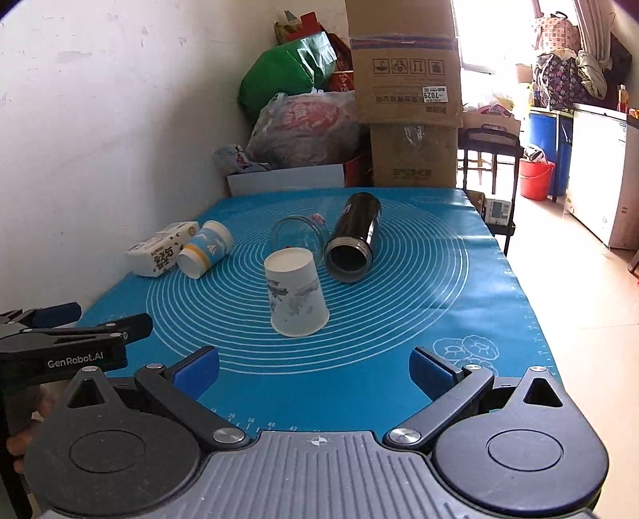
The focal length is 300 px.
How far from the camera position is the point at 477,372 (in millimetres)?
84

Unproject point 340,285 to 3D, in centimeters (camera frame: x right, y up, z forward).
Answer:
(2.6, -0.7, 39.3)

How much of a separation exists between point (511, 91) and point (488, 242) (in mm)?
593

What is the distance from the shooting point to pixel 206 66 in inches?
26.75

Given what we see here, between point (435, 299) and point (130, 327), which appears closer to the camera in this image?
point (130, 327)

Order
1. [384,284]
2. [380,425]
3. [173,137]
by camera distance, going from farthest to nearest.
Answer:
[173,137]
[384,284]
[380,425]

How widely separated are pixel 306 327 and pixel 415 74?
616mm

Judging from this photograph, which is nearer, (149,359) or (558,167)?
(149,359)

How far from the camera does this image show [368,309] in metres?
0.34

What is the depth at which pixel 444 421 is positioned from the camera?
0.06 m

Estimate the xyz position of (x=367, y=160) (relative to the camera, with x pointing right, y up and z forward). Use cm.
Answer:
(14.5, 37.4, 87.0)

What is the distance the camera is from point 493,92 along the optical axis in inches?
25.20

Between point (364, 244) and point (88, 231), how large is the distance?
48.0 cm

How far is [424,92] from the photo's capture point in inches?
22.12

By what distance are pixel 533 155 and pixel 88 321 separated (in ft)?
8.36

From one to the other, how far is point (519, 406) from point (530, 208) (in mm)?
2244

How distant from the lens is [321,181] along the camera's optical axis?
76.9 cm

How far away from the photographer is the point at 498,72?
6.433ft

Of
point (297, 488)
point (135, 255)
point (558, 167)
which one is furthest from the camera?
point (558, 167)

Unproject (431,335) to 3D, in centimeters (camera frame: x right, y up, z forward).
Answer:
(11.6, -5.7, 29.4)

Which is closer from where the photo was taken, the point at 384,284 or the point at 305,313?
the point at 305,313

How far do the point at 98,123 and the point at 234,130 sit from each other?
0.55 metres

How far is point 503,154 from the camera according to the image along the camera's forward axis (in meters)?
0.68
